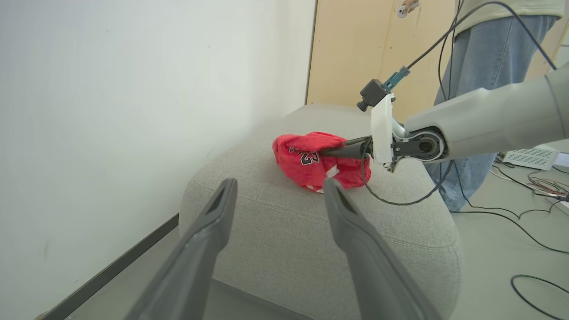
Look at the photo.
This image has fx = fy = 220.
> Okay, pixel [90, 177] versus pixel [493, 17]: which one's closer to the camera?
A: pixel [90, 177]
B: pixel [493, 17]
A
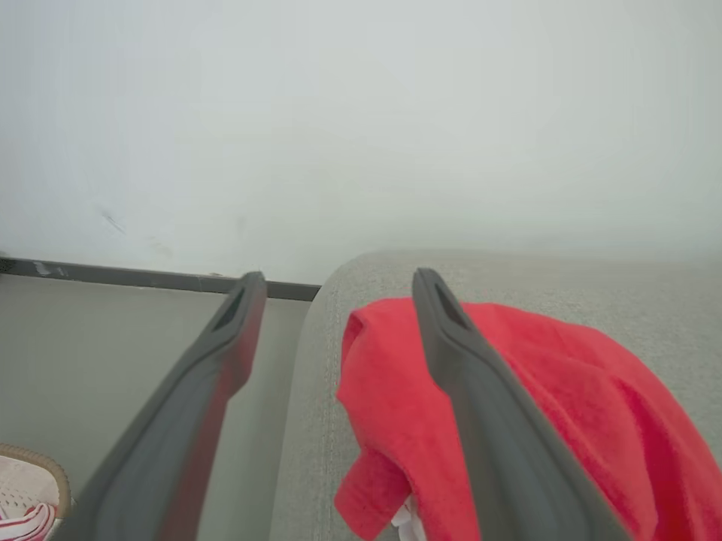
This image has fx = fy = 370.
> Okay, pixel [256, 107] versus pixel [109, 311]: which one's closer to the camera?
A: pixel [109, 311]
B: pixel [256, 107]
B
